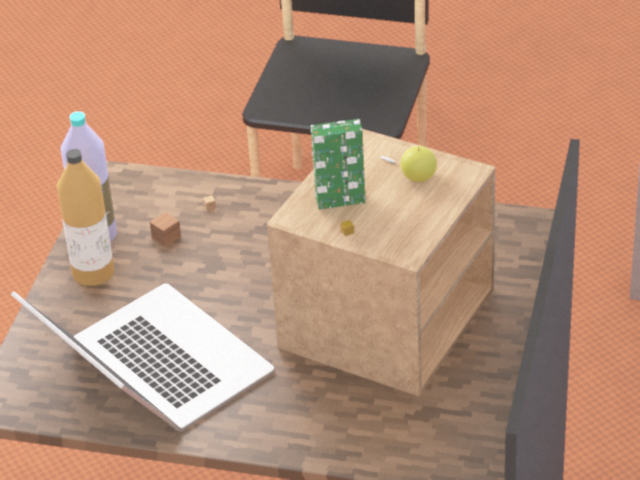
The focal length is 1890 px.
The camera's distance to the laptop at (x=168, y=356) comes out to 372cm.
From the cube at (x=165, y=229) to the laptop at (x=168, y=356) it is 36cm.
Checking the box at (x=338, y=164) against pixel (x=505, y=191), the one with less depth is the box at (x=338, y=164).
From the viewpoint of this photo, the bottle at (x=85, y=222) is 380cm away.
